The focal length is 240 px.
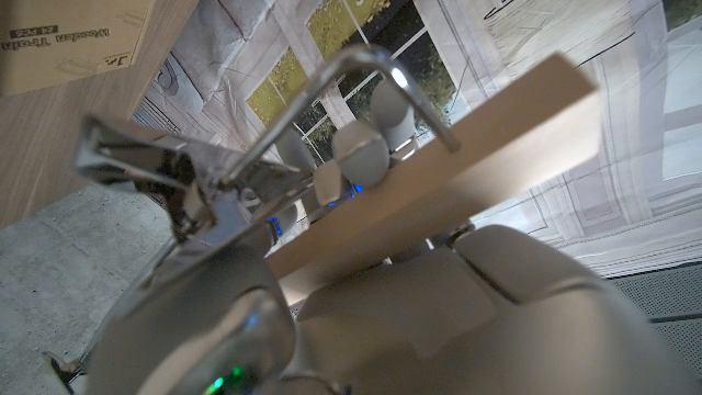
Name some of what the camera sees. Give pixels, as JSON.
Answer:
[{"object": "metal clip", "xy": [154, 165]}, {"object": "wooden bar", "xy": [461, 154]}, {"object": "metal hook", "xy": [397, 75]}]

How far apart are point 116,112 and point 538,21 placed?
767 mm

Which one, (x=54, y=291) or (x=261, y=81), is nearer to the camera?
(x=261, y=81)

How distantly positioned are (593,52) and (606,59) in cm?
1.7

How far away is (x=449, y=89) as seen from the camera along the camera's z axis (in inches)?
13.48

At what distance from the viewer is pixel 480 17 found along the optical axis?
295mm

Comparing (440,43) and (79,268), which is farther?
(79,268)

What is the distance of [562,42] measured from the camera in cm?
28.5

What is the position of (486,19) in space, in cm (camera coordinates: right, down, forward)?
(17.0, -20.4, 29.4)

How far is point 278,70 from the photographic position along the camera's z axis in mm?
450

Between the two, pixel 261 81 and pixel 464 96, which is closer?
pixel 464 96

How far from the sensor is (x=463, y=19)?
0.30m

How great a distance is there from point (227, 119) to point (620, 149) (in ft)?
2.37

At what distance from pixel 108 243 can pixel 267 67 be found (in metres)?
0.75

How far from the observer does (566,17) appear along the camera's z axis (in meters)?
0.27

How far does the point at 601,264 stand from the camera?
1.616ft

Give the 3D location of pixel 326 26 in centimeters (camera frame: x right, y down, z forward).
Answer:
(-3.0, -25.1, 37.7)

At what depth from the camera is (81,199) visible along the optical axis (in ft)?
2.46
